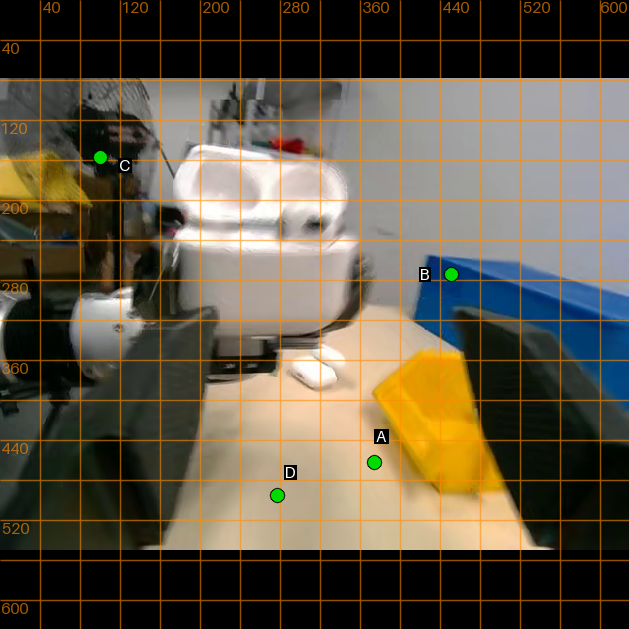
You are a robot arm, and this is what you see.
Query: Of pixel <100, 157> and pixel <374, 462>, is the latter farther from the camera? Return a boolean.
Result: false
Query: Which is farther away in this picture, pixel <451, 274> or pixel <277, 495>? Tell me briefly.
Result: It's pixel <451, 274>.
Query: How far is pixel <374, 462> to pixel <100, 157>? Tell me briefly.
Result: About 1.153 metres.
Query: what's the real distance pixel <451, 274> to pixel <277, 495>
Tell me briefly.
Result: About 0.532 metres.
